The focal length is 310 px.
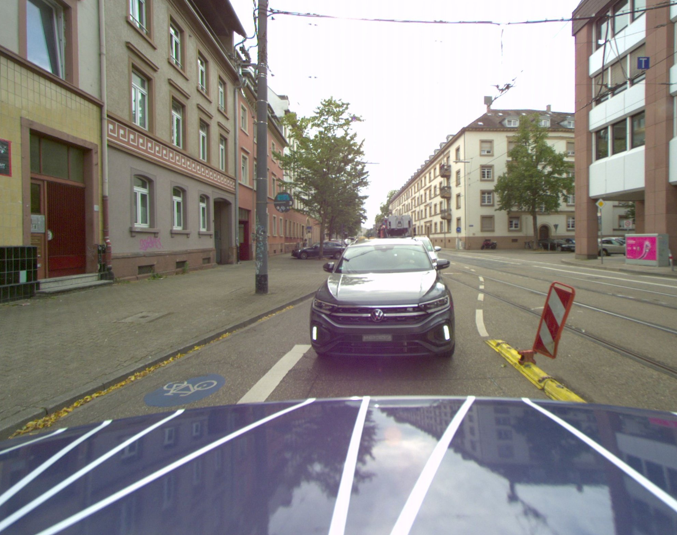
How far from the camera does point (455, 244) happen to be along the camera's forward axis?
42.2 meters

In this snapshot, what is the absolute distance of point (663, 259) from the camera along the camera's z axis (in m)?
12.7

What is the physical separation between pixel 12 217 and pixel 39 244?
98cm

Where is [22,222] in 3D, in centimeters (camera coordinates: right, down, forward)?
(-671, -102, 729)

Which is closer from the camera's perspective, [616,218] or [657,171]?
[657,171]

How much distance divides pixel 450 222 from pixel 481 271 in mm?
32363

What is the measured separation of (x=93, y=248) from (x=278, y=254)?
2043 cm

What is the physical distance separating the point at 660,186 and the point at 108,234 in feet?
72.7

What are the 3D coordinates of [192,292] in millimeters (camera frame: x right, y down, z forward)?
(-4211, 678, 9644)

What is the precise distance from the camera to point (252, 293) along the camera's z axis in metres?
9.70

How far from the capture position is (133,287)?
33.4 feet

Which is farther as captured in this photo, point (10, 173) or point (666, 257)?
point (666, 257)

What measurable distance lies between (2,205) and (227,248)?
1201 centimetres

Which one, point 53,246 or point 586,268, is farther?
point 586,268

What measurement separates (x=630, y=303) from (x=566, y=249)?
93.6 ft

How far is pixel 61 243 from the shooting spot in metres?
8.45

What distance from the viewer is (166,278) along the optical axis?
1192cm

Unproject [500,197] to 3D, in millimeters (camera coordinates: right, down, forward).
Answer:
(17756, -7622, 31622)

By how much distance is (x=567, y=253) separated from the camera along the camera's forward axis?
27.4 meters

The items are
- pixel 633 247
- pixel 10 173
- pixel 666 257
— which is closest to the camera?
pixel 10 173

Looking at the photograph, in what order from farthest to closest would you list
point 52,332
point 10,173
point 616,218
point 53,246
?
point 616,218, point 53,246, point 10,173, point 52,332

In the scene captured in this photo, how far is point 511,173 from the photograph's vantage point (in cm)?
3616

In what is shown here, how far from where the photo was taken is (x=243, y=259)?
2222 centimetres
